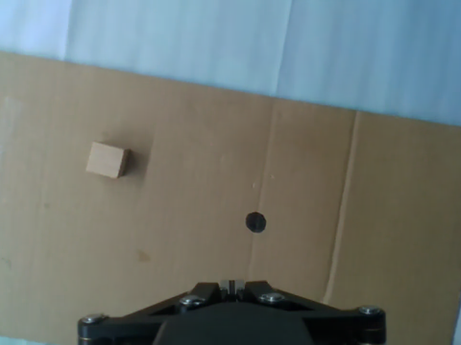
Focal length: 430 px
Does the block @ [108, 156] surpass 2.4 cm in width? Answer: yes
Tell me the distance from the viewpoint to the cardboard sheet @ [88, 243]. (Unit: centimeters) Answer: 44.6 cm
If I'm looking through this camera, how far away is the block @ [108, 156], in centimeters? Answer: 41.1 cm
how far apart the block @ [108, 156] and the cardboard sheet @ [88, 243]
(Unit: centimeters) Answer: 10.0 cm
